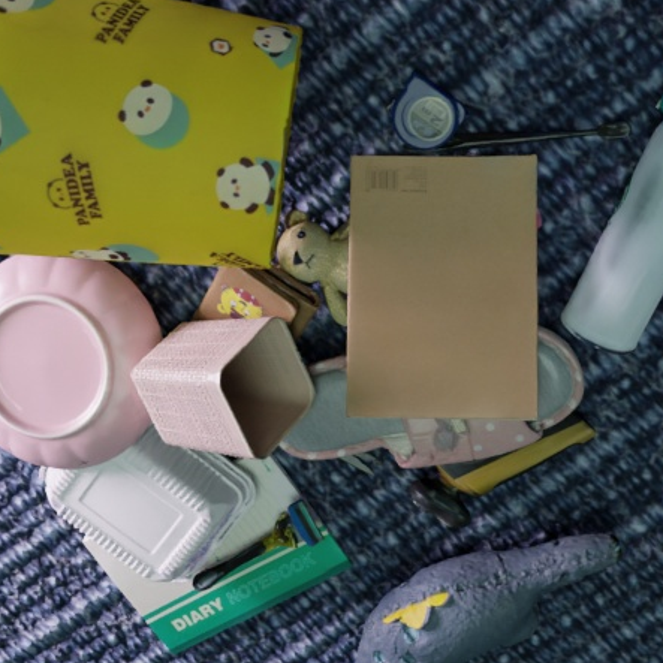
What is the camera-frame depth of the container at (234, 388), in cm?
111.3
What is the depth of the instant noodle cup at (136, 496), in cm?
121.8
